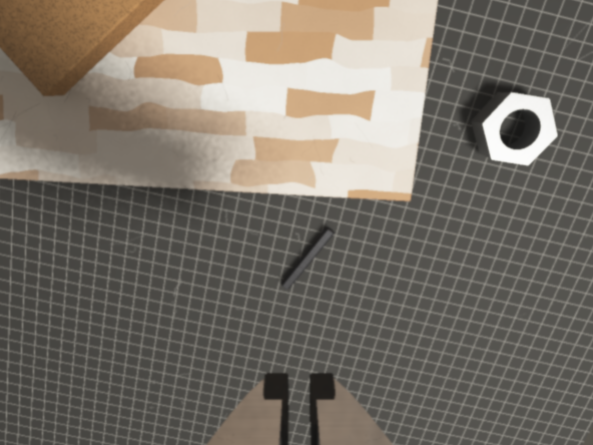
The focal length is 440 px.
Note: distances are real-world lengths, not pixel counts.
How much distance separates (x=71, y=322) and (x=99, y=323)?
0.018 meters

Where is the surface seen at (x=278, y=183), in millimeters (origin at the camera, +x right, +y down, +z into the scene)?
(-10, -21, 245)

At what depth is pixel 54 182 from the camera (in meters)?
0.250

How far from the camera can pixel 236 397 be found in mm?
290

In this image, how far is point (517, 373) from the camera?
279mm

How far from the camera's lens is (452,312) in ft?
0.877

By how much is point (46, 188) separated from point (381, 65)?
197mm

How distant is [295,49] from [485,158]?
116mm

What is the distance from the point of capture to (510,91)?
9.01 inches

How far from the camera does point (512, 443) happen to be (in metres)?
0.295

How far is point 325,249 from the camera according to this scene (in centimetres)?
25.7

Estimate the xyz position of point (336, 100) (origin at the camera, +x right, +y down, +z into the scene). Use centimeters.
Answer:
(2.1, -6.3, 23.1)

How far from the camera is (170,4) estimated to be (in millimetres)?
219

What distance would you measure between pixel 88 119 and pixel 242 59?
9.0 cm

